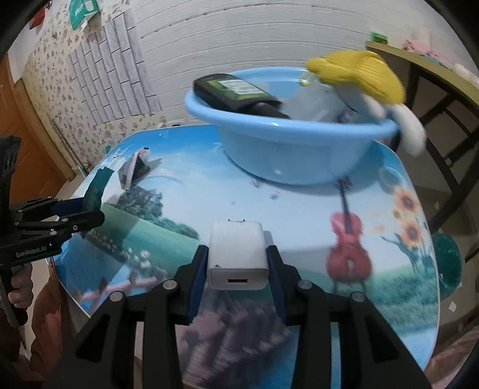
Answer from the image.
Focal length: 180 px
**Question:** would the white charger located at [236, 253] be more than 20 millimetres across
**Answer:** Yes.

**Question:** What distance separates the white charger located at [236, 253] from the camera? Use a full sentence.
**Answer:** The distance between the lens and the white charger located at [236, 253] is 11.0 centimetres.

